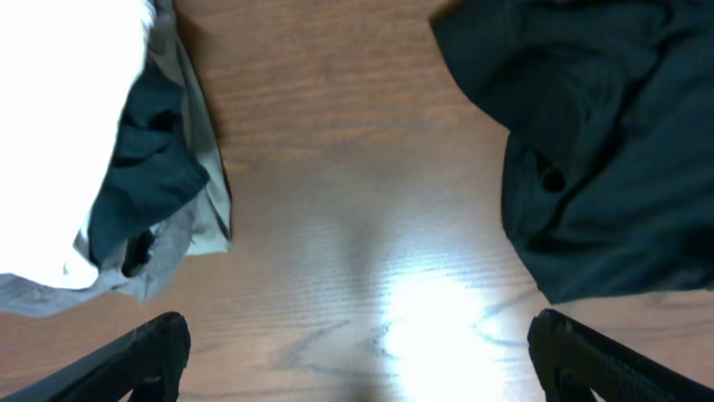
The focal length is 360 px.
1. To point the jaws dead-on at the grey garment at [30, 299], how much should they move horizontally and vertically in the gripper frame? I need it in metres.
left: 0.283, down: 0.140
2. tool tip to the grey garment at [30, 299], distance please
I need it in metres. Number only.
0.358
